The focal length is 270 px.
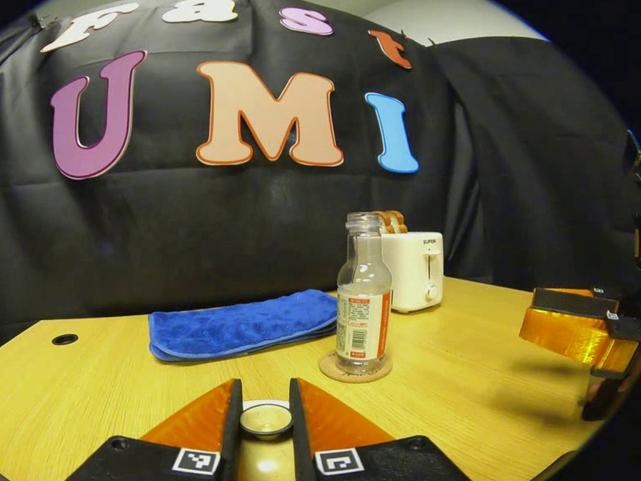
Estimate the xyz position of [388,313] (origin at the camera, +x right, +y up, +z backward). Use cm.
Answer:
(7.4, -8.4, -26.4)

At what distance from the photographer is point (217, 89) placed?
46.1 centimetres

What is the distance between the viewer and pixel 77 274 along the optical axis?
14.00 inches

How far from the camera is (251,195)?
1.714 feet

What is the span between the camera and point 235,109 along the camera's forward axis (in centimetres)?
48.5

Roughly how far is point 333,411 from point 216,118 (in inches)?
22.26

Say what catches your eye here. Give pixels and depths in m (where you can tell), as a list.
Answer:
- round cork coaster [354,369]: 0.252 m
- pale teacup lid [267,421]
- white toaster [413,272]: 0.468 m
- folded blue cloth [242,326]: 0.340 m

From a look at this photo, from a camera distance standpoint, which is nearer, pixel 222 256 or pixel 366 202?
pixel 222 256

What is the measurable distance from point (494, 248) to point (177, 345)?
1.028 meters

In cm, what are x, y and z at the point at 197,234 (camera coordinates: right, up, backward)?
(-23.4, 1.6, -47.6)

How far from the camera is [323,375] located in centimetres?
25.6

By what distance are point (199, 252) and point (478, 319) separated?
1.815ft

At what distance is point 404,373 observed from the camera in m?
0.253

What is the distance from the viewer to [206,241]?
48.5 cm

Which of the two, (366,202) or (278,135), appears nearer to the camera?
(278,135)

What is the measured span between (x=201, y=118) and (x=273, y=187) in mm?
228

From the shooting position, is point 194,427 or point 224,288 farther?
point 224,288

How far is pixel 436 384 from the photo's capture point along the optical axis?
22.0 cm
